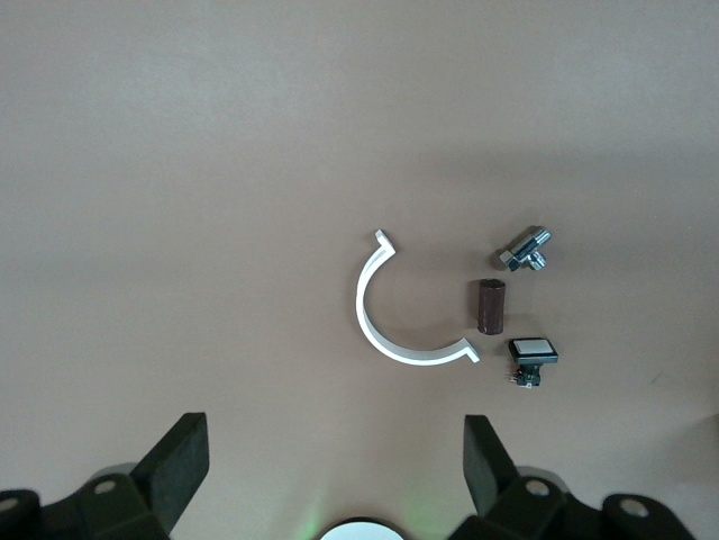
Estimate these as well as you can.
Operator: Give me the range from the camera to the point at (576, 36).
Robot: 431 mm
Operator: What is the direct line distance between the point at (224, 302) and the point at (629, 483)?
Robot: 620 mm
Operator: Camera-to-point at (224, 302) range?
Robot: 535 mm
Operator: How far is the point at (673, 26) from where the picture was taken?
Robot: 427 mm
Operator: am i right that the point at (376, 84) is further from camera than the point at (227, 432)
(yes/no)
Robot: no
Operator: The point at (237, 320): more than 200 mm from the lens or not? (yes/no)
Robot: yes
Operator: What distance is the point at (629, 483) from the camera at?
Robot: 620 mm
